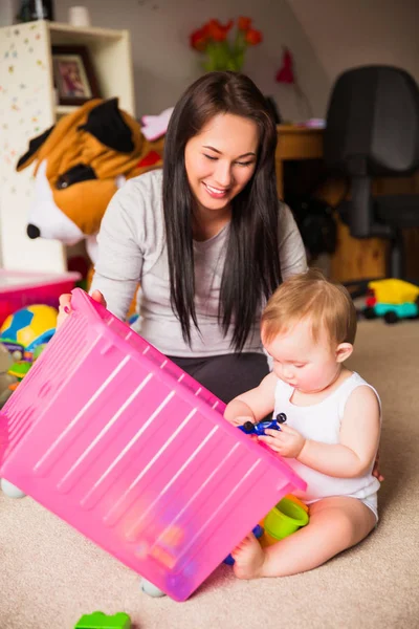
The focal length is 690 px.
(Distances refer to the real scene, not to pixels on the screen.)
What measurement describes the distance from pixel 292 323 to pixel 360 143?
70.2 inches

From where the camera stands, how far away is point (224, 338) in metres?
1.42

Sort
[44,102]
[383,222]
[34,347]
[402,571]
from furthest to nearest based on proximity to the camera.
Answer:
[383,222]
[44,102]
[34,347]
[402,571]

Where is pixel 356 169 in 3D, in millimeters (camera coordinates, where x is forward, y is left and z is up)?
(2586, -548, 540)

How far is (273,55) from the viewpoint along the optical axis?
3309 mm

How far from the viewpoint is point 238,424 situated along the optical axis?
105 centimetres

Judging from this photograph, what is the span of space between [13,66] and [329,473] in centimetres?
182

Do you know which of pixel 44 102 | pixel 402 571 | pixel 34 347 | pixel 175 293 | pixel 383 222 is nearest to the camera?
pixel 402 571

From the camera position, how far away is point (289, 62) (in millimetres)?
3311

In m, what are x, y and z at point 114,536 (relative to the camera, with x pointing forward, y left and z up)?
(0.84, 0.11, -0.27)

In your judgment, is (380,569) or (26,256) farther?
(26,256)

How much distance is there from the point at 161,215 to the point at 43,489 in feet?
2.13

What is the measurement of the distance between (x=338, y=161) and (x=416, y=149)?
0.96ft

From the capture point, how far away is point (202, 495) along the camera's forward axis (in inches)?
33.4

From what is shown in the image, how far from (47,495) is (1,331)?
1.23 m

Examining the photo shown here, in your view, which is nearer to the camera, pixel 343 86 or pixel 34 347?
pixel 34 347

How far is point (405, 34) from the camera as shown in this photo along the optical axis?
3.75 meters

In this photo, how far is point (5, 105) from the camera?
7.48 feet

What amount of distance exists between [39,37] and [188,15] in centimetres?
99

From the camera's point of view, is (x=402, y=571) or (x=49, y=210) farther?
(x=49, y=210)

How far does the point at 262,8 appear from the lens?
325 centimetres

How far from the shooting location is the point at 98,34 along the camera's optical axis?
2.30m

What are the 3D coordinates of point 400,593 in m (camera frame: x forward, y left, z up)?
(0.88, -0.24, -0.36)
